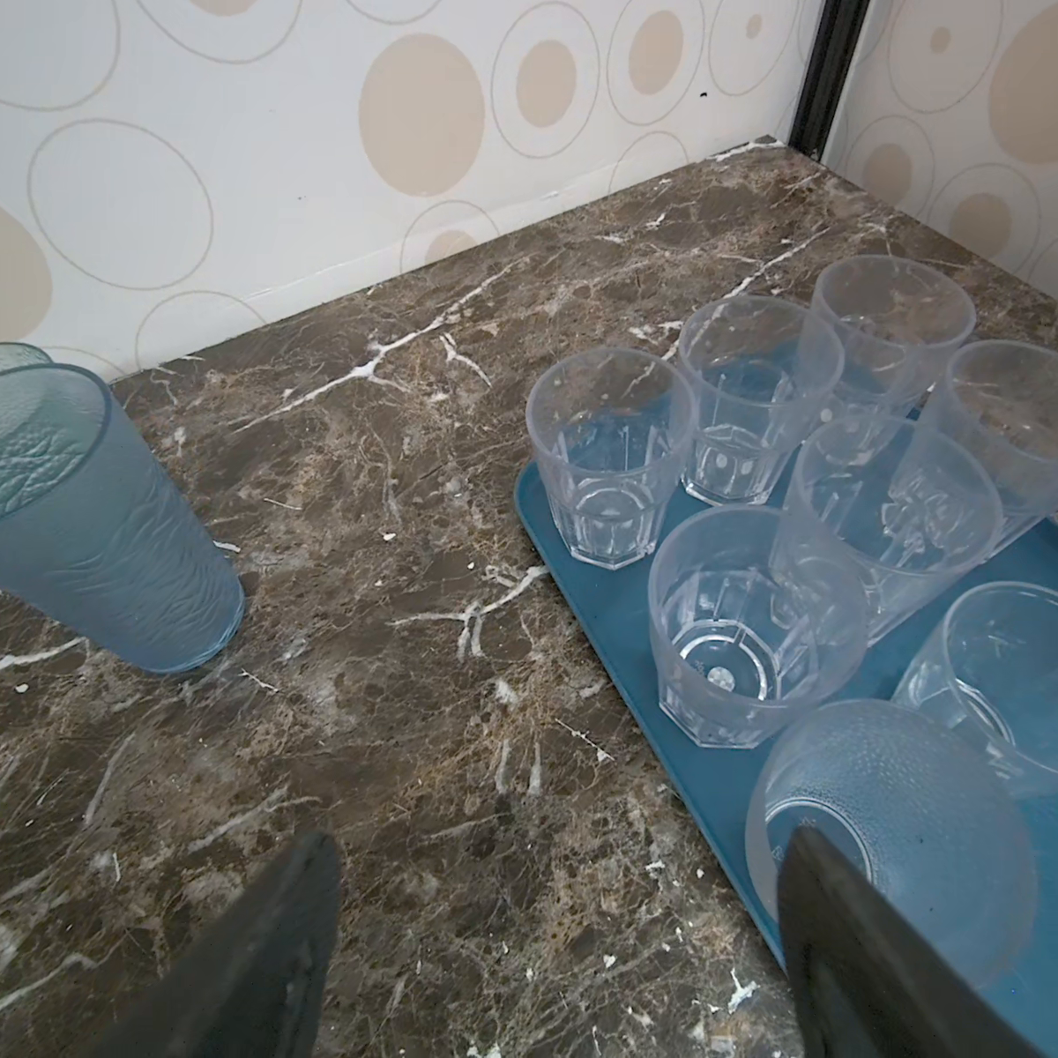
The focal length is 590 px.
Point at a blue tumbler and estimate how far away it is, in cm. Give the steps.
Position in the image: (112, 556)
Endpoints: (12, 593), (120, 406)
Apparent span = √((120 − 12)² + (593 − 406)²) = 216 px
Real span ≈ 8.2 cm
Distance = focal length × real span ÷ apparent span = 590 × 8.2 ÷ 216 = 22.4 cm
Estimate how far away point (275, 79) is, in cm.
40.7
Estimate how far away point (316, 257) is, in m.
0.496
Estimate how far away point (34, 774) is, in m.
0.298
